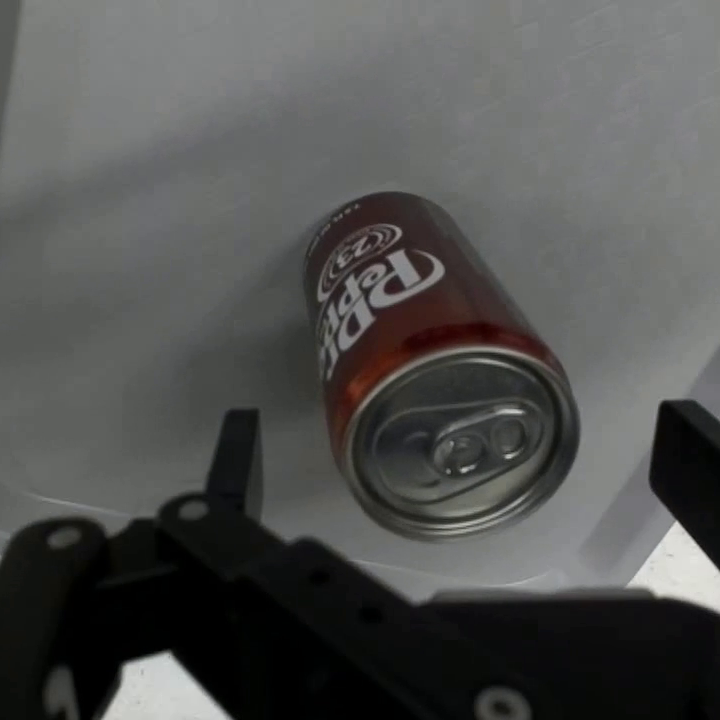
the can_width (m):
0.050
camera range to the can (m):
0.161
